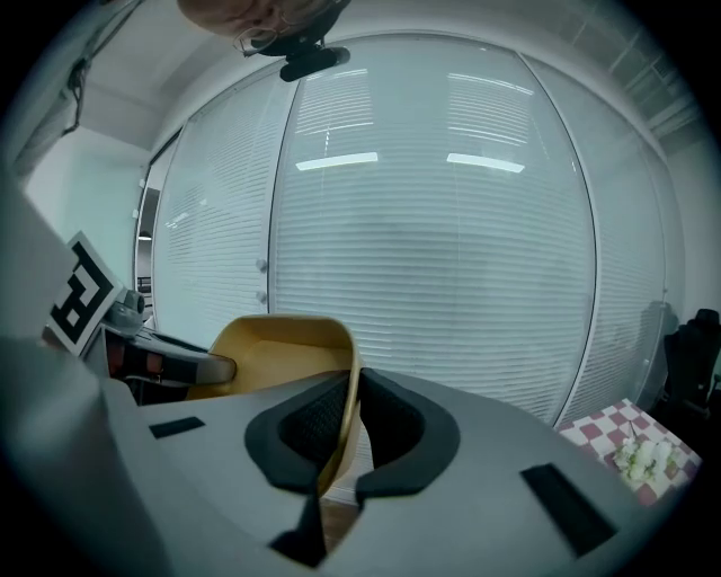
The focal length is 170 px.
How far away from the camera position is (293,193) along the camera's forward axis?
45.2 centimetres

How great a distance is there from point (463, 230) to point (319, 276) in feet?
1.278

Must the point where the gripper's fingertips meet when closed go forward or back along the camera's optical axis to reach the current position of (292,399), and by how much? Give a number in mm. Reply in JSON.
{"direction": "back", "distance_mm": 39}

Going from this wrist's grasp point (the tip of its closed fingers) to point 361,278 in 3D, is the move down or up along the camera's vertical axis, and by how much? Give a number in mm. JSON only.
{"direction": "up", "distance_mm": 66}

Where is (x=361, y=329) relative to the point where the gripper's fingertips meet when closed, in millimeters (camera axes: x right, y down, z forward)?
(12, 67, 331)

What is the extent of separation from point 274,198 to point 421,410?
590 mm

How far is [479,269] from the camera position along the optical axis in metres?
0.370

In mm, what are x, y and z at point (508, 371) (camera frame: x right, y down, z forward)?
(436, 256, 368)

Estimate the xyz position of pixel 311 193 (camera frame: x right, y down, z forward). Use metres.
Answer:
(-0.135, -0.257, 0.440)

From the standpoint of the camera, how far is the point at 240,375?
0.463ft

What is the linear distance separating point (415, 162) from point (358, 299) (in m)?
0.392

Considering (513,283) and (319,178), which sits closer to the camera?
(513,283)

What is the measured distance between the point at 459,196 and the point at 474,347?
39.6 cm

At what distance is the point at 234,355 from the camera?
145 millimetres

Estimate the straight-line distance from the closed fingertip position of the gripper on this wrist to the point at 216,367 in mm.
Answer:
129

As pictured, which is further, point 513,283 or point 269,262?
point 269,262

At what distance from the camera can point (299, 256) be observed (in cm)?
45.8

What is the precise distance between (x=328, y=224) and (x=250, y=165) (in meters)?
0.425

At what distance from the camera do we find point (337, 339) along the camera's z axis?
134 mm

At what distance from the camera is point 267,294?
18.95 inches

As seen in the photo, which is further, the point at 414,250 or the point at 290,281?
the point at 290,281

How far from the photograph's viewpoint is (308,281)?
0.458 m

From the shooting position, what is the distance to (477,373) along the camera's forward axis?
0.390 metres

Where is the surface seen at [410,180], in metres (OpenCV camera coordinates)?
(0.133, -0.265, 0.388)

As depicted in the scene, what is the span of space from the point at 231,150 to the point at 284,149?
0.328 meters
